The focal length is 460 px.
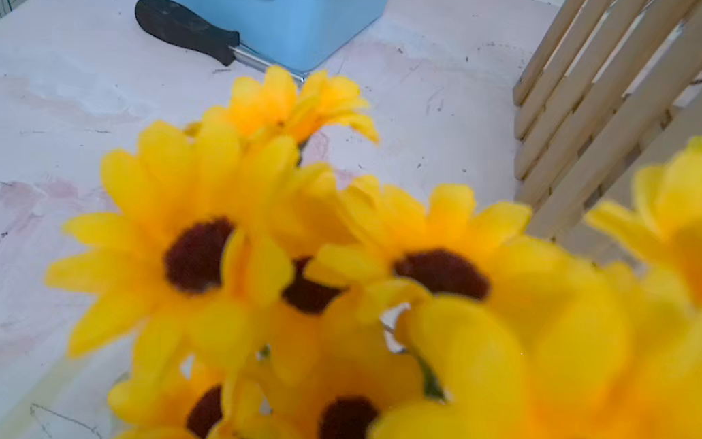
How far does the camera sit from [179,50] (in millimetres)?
337

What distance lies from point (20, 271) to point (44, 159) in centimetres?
7.5

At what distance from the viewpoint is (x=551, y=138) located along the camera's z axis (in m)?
0.30

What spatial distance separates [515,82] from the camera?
398 millimetres

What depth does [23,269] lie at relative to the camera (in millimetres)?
209

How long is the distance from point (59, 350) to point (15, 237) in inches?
2.75

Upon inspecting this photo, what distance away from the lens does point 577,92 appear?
277 mm

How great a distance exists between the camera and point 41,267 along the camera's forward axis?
212mm

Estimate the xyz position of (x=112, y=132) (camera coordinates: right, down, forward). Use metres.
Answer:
(-0.154, -0.052, 0.276)

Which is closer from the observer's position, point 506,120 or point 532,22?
point 506,120

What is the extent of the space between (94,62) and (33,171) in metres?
0.10

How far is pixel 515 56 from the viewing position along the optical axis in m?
0.42

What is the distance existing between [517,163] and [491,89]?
8.5 cm

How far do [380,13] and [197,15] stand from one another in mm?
161

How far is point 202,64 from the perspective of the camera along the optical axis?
33.4 cm

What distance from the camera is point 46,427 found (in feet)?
0.57

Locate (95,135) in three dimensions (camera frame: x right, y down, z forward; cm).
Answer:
(-16.3, -5.0, 27.2)

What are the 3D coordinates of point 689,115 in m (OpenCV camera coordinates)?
(0.112, -0.033, 0.175)

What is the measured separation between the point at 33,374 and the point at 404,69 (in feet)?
1.05
